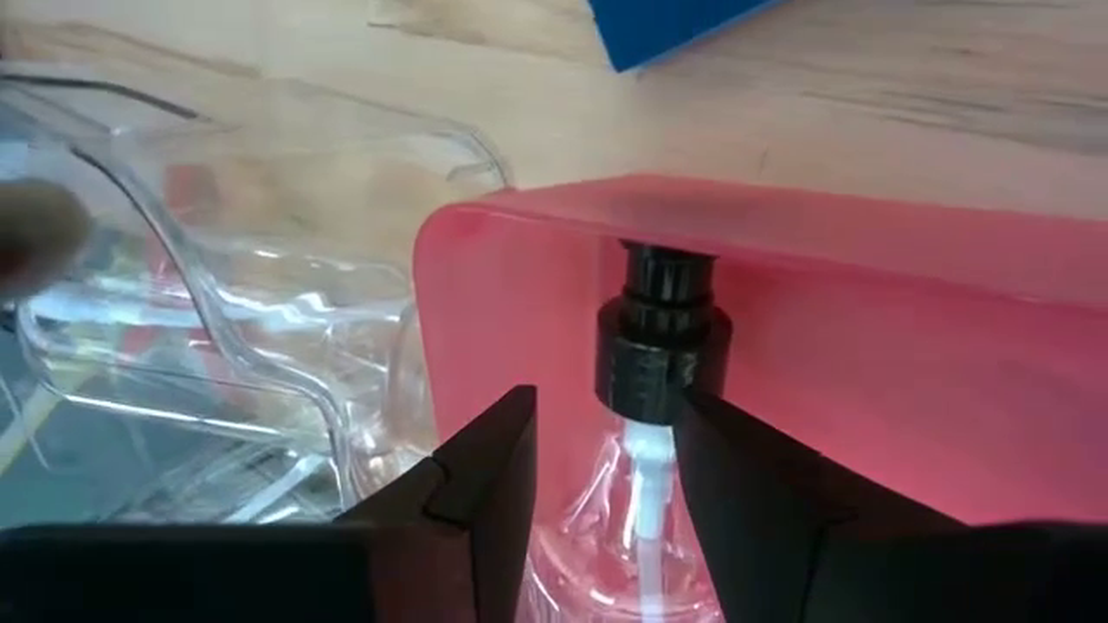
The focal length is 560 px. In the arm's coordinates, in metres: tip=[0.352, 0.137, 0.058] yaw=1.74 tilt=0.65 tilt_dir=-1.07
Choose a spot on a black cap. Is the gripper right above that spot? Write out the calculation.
Black cap: pixel (655, 338)
Where the gripper would land: (624, 399)
Error right in the picture: about 0.003 m
Error up in the picture: about 0.014 m
Picture right, in the arm's axes = (cos(yaw), sin(yaw)) = (cos(1.74), sin(1.74)) = (-0.168, 0.986)
Picture up, in the arm's axes = (-sin(yaw), cos(yaw)) = (-0.986, -0.168)
Move = error right * picture right + error up * picture up = 0.003 * (-0.168, 0.986) + 0.014 * (-0.986, -0.168) = (-0.014, 0.001) m
Goal = tip + move = (0.352, 0.137) + (-0.014, 0.001) = (0.338, 0.138) m
Length of the move = sqrt((-0.014)^2 + 0.001^2) = 0.014 m
Lined up (within 0.02 m)? 0.014 < 0.02, so yes
